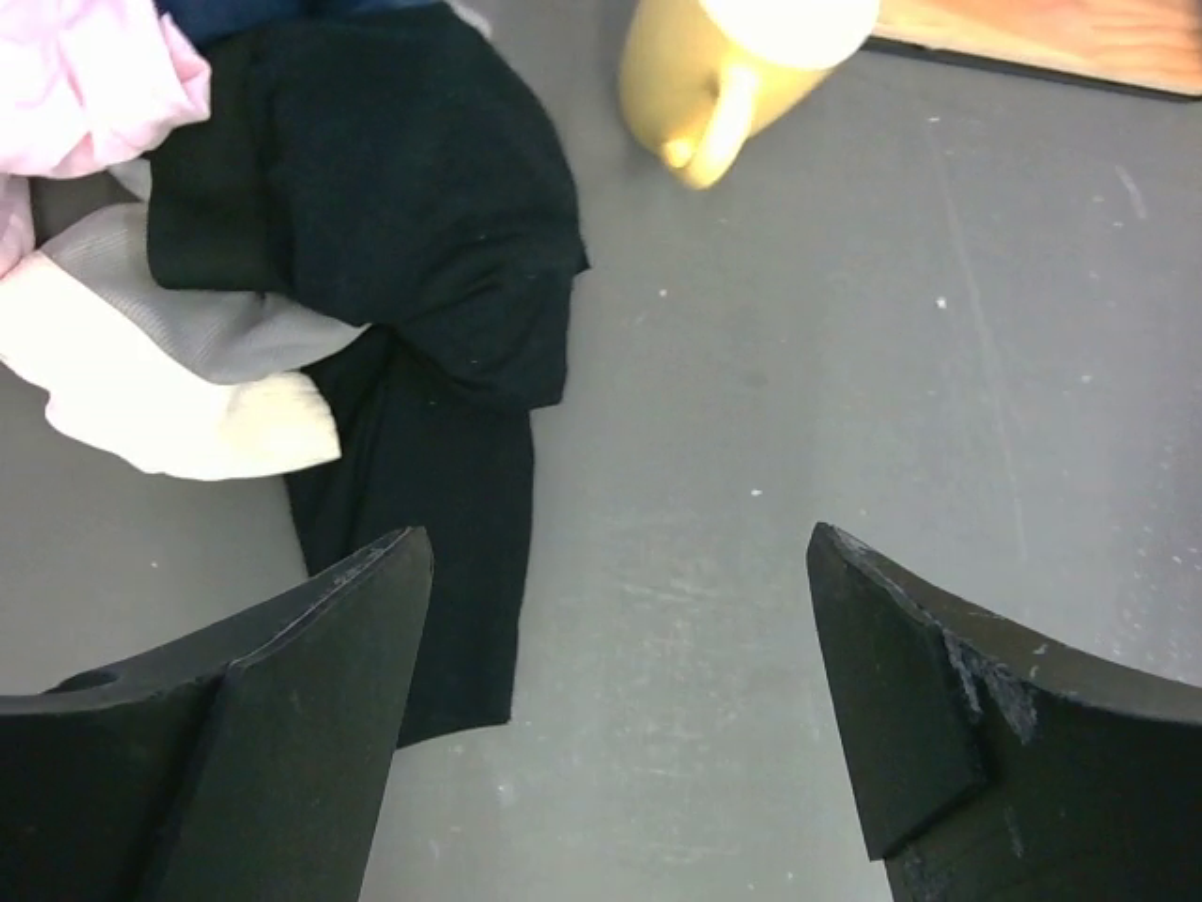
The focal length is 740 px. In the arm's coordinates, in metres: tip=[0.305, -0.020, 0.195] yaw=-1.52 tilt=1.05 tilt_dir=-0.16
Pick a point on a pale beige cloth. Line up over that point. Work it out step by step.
Pale beige cloth: pixel (181, 406)
Going straight down, the gripper lands at: (485, 554)
Gap right in the picture ≈ -0.109 m
Gap up in the picture ≈ 0.048 m
Picture right, in the arm's axes = (cos(yaw), sin(yaw)) = (cos(-1.52), sin(-1.52)) = (0.051, -0.999)
Picture up, in the arm's axes = (-sin(yaw), cos(yaw)) = (0.999, 0.051)
Move = gap right × picture right + gap up × picture up = -0.109 × (0.051, -0.999) + 0.048 × (0.999, 0.051) = (0.042, 0.111) m
Goal = tip + move = (0.305, -0.020) + (0.042, 0.111) = (0.347, 0.091) m
Distance to move = √(0.042² + 0.111²) = 0.119 m
Lined up before moving (within 0.02 m)? 0.119 ≥ 0.02, so no
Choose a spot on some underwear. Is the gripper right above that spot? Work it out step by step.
Underwear: pixel (85, 76)
Going straight down, the gripper lands at: (485, 554)
Gap right in the picture ≈ -0.135 m
Gap up in the picture ≈ 0.141 m
Picture right, in the arm's axes = (cos(yaw), sin(yaw)) = (cos(-1.52), sin(-1.52)) = (0.051, -0.999)
Picture up, in the arm's axes = (-sin(yaw), cos(yaw)) = (0.999, 0.051)
Move = gap right × picture right + gap up × picture up = -0.135 × (0.051, -0.999) + 0.141 × (0.999, 0.051) = (0.134, 0.142) m
Goal = tip + move = (0.305, -0.020) + (0.134, 0.142) = (0.439, 0.122) m
Distance to move = √(0.134² + 0.142²) = 0.195 m
Lined up (within 0.02 m)? 0.195 ≥ 0.02, so no
